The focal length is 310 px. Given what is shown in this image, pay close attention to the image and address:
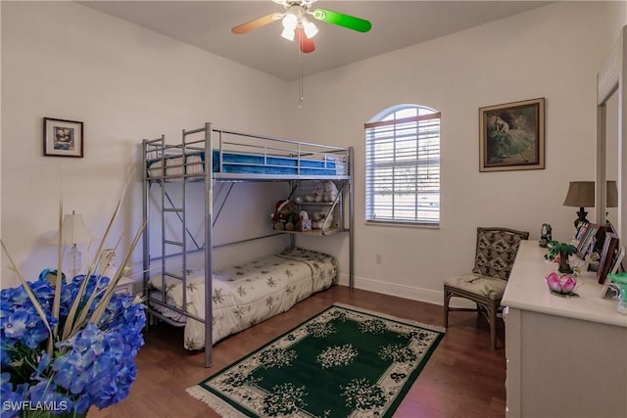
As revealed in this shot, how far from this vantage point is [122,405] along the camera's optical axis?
71.1 inches

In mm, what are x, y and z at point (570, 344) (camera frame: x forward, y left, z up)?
(1139, -953, -501)

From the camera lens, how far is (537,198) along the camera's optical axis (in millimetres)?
2775

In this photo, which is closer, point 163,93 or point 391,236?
point 163,93

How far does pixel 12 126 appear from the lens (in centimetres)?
221

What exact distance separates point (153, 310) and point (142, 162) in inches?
53.9

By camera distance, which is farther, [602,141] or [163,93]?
[163,93]

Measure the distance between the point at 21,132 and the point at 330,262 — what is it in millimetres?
3169

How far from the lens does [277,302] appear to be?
10.2ft

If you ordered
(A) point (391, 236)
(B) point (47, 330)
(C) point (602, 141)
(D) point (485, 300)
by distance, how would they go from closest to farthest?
(B) point (47, 330) → (C) point (602, 141) → (D) point (485, 300) → (A) point (391, 236)

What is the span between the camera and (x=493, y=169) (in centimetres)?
296

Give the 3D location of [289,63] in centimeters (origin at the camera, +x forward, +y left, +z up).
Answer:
(382, 30, 181)

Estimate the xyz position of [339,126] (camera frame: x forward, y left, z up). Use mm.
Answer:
(4000, -338, 1071)

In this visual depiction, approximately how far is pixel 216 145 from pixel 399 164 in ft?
7.07

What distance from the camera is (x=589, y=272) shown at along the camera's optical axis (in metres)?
1.59

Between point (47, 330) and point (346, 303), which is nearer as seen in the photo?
point (47, 330)

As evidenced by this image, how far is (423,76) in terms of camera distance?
3342 millimetres

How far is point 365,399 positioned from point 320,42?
3.28m

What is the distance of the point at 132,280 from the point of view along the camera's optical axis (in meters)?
2.62

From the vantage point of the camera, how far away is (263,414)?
68.4 inches

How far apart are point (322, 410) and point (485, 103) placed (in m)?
2.98

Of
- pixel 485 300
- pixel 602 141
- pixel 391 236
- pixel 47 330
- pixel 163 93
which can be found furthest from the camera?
pixel 391 236

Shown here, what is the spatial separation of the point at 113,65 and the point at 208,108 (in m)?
0.96
